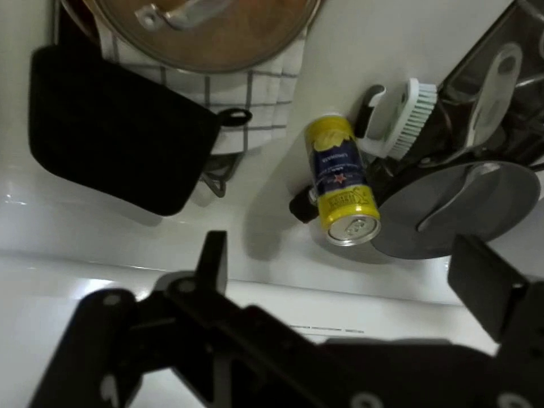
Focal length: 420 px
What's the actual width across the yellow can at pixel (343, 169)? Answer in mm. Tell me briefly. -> The real-world width of the yellow can at pixel (343, 169) is close to 59mm.
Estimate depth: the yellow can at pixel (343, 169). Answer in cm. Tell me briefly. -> In camera coordinates, the yellow can at pixel (343, 169) has a depth of 42.0cm.
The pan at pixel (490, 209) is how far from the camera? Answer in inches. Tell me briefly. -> Along the camera's viewing axis, the pan at pixel (490, 209) is 21.8in out.
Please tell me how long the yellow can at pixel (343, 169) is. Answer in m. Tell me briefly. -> The longest visible dimension of the yellow can at pixel (343, 169) is 0.149m.
